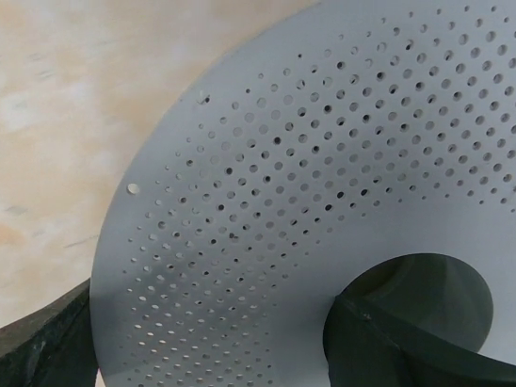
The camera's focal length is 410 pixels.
- How far does the pale perforated spool @ 374,140 sit to either side of the jaws?
1. 0.039 m to the left 2. 0.039 m to the right
- 2
- Along the viewing direction, how far away is the pale perforated spool @ 374,140?
1. 0.099 m 2. 0.055 m 3. 0.177 m
- 1
